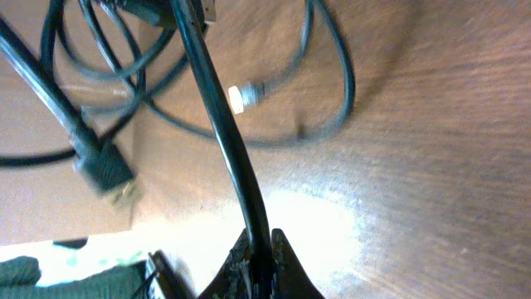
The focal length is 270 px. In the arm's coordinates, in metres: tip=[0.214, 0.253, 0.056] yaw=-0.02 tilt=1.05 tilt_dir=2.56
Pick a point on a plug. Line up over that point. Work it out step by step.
Plug: at (246, 95)
Where the gripper would land: (381, 222)
Offset right in the image ≈ -0.130 m
Offset up in the image ≈ 0.089 m
Image right, in the arm's axes = (cos(yaw), sin(yaw)) = (cos(-0.02), sin(-0.02)) = (1.000, -0.020)
Image up, in the arm's axes = (-sin(yaw), cos(yaw)) = (0.020, 1.000)
Move = offset right × image right + offset up × image up = -0.130 × (1.000, -0.020) + 0.089 × (0.020, 1.000) = (-0.128, 0.092) m
Target = tip + move = (0.214, 0.253) + (-0.128, 0.092) = (0.086, 0.345) m
Distance to move = √((-0.128)² + 0.092²) = 0.158 m
Lined up to begin with (within 0.02 m)? 0.158 ≥ 0.02, so no
